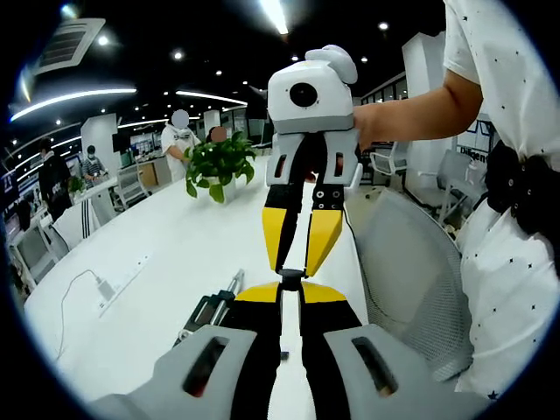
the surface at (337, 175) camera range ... 14 cm
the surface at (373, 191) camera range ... 260 cm
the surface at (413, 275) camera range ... 25 cm
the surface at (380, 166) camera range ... 219 cm
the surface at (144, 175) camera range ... 373 cm
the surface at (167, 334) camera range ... 23 cm
